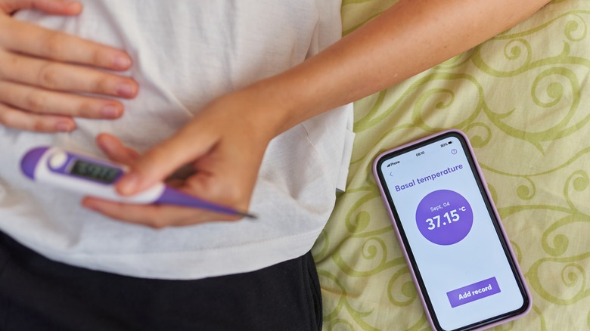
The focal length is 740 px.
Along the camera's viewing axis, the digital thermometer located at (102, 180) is 400 millimeters out.
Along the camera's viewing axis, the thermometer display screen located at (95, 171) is 401 millimeters out.
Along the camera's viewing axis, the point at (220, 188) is 438 millimeters out.
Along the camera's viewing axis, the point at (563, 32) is 598 millimeters out.
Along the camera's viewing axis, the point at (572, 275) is 574 millimeters out.
